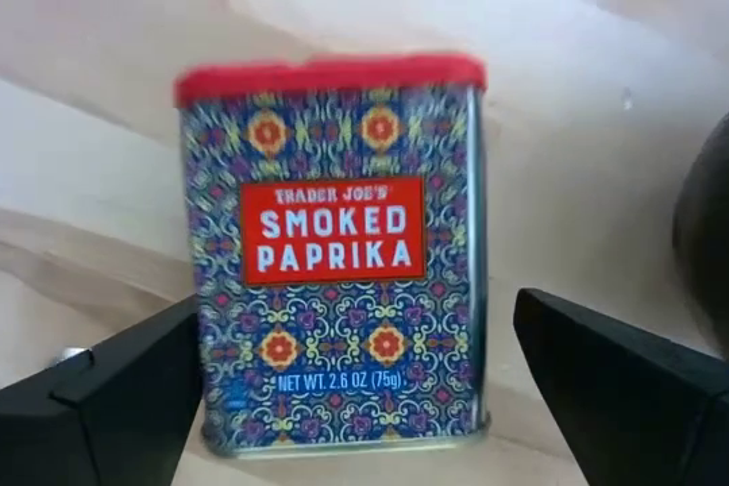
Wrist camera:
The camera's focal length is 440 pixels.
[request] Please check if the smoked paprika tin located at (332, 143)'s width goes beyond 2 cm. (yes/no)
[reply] yes
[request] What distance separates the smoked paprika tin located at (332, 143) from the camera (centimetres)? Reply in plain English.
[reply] The depth at the smoked paprika tin located at (332, 143) is 8.1 cm.
